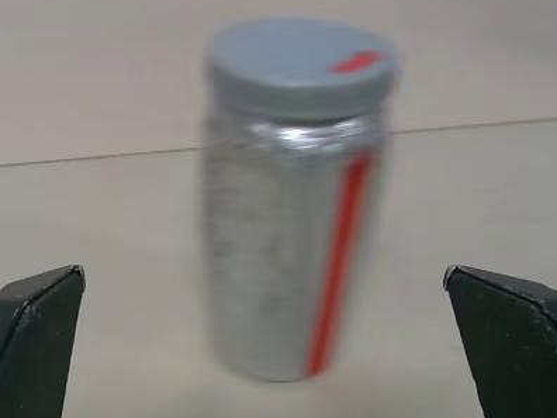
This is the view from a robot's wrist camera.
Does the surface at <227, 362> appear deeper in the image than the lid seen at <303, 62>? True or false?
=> True.
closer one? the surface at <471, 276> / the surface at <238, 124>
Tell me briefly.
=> The surface at <471, 276>.
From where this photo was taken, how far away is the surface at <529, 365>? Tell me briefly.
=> 8.1 cm.
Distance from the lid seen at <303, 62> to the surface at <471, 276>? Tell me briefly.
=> About 7.9 cm.
